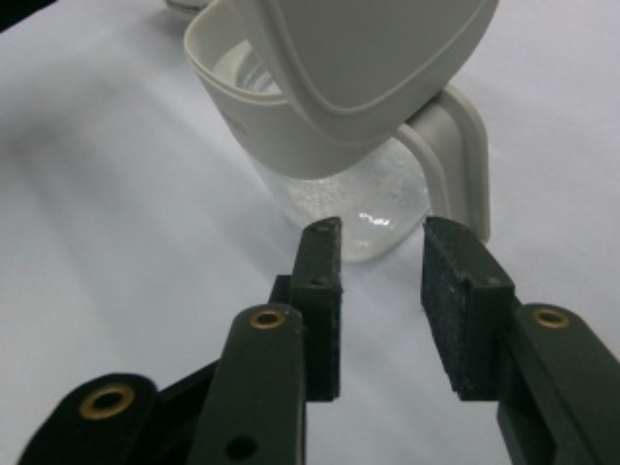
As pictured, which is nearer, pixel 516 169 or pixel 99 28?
pixel 516 169

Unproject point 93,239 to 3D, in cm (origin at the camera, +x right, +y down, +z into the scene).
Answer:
(-13.0, 0.4, 26.7)

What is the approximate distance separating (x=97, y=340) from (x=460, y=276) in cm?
20.8

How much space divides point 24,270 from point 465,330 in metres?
0.281

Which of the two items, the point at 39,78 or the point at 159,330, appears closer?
the point at 159,330

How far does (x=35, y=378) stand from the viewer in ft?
0.738

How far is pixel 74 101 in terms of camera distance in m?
0.360

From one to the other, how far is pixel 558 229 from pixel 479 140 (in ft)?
0.292

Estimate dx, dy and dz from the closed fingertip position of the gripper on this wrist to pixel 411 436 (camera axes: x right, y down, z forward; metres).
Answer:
(0.019, 0.068, 0.043)

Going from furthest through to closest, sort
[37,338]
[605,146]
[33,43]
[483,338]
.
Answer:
[33,43], [37,338], [605,146], [483,338]

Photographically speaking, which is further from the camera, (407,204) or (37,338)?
(37,338)

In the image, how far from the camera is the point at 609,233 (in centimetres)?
16.9

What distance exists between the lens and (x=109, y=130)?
32.3 cm

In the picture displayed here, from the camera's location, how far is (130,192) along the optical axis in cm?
27.9

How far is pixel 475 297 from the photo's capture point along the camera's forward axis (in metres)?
0.073

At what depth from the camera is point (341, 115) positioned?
95mm

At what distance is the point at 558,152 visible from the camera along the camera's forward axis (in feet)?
0.646

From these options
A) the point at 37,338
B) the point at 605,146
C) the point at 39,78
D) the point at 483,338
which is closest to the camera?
the point at 483,338

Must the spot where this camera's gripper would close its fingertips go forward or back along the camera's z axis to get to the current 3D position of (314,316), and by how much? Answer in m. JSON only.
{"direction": "back", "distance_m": 0.036}

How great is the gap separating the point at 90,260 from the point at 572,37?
0.313 metres

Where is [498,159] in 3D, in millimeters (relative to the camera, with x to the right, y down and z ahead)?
(96, -37, 206)

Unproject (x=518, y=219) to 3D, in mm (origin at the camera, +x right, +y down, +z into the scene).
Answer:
(96, -6, 186)

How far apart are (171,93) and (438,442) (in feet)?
0.962

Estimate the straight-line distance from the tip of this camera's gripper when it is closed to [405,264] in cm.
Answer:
8.6

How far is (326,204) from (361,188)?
20 mm

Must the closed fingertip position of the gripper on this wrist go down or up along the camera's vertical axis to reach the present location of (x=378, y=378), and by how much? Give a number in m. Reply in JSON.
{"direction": "down", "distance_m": 0.051}

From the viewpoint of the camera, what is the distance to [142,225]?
0.854 feet
